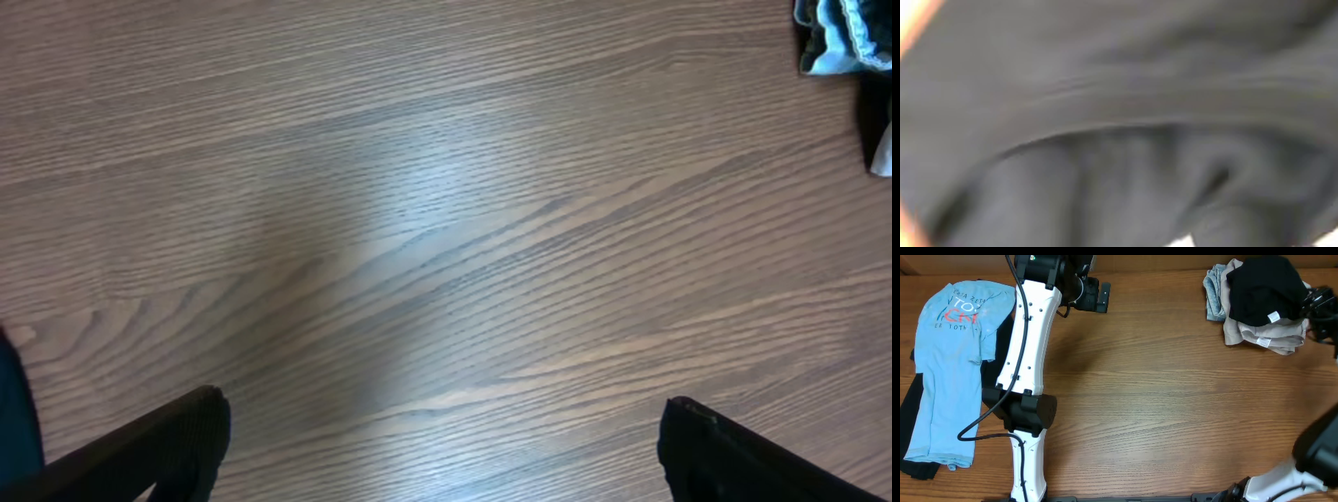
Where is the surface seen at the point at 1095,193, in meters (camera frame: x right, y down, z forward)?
(-0.010, 0.027, 0.212)

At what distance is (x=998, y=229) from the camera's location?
0.690ft

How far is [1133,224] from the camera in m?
0.208

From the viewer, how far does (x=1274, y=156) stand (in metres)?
0.203

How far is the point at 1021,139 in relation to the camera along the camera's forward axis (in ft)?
0.666

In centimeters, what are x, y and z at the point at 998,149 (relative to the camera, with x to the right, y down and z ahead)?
(-4.7, 1.0, 20.4)

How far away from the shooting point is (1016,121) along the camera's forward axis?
209mm

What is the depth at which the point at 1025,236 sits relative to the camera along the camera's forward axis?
0.687ft

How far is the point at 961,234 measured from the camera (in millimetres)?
216

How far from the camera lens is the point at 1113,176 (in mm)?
211

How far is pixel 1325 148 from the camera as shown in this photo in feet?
0.653

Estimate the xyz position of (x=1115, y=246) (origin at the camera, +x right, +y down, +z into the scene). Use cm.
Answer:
(-0.2, 4.7, 21.0)
